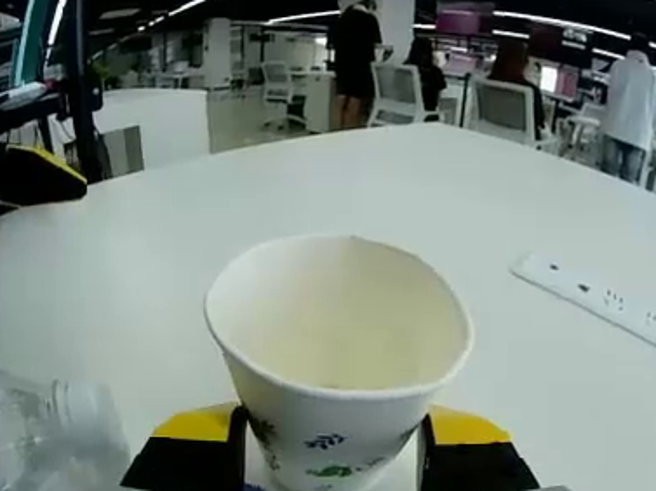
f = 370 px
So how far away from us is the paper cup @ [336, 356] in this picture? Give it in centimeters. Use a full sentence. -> Measured from the camera, the paper cup @ [336, 356] is 12.4 centimeters away.
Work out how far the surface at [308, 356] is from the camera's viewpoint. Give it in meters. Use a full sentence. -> The camera sees the surface at [308, 356] at a depth of 0.124 meters.
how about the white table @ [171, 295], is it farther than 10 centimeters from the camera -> Yes
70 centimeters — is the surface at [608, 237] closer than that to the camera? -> Yes
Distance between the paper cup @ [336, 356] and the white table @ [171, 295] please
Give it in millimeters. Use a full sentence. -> The vector from the paper cup @ [336, 356] to the white table @ [171, 295] has a length of 145 millimeters.
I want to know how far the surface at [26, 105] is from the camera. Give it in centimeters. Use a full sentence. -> The range from the camera to the surface at [26, 105] is 29.7 centimeters.
